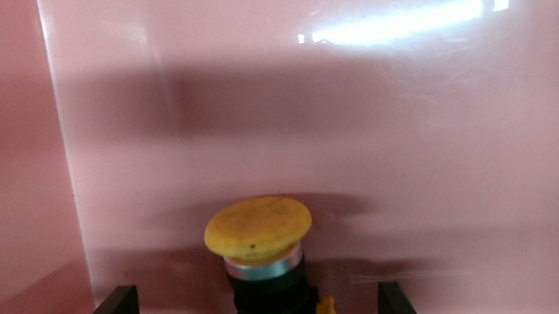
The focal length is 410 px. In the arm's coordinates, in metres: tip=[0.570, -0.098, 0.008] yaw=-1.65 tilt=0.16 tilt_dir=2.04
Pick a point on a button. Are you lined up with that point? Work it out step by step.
Button: pixel (268, 299)
Going straight down, the gripper lands at: (259, 297)
Offset right in the picture: about 0.005 m
Offset up in the picture: about 0.007 m
Picture right, in the arm's axes = (cos(yaw), sin(yaw)) = (cos(-1.65), sin(-1.65)) = (-0.079, -0.997)
Picture up, in the arm's axes = (-sin(yaw), cos(yaw)) = (0.997, -0.079)
Move = offset right * picture right + offset up * picture up = 0.005 * (-0.079, -0.997) + 0.007 * (0.997, -0.079) = (0.007, -0.006) m
Goal = tip + move = (0.570, -0.098) + (0.007, -0.006) = (0.577, -0.104) m
Distance to move = sqrt(0.007^2 + (-0.006)^2) = 0.009 m
Lined up (within 0.02 m)? 0.009 < 0.02, so yes
